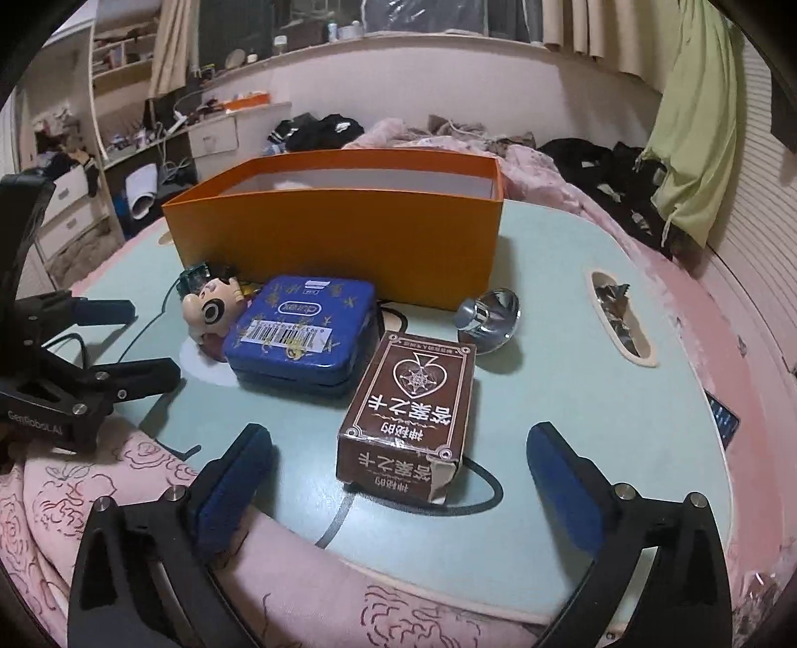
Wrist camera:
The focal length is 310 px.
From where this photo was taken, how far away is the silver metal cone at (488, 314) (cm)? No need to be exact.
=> The camera is 14 cm from the silver metal cone at (488, 314).
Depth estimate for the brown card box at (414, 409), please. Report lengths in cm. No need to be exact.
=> Estimated at 10 cm.
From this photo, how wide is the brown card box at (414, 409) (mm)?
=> Roughly 40 mm.
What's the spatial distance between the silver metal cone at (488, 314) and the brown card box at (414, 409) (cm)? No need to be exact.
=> It's about 6 cm.
